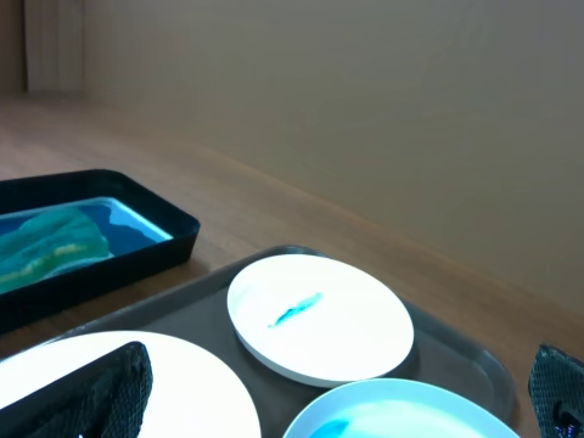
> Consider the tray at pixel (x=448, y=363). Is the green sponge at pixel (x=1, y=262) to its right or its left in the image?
left
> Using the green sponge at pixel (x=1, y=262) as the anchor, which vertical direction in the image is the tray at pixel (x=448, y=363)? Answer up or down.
down
